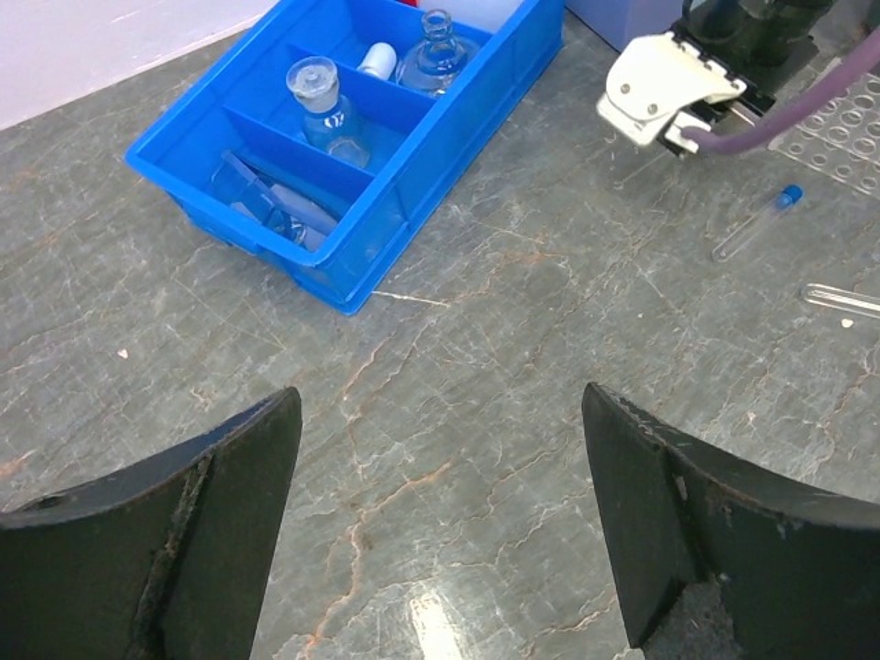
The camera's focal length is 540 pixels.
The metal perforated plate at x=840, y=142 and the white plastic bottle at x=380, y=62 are 0.385 m apart.
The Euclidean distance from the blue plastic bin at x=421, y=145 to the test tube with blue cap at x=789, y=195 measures 0.276 m.
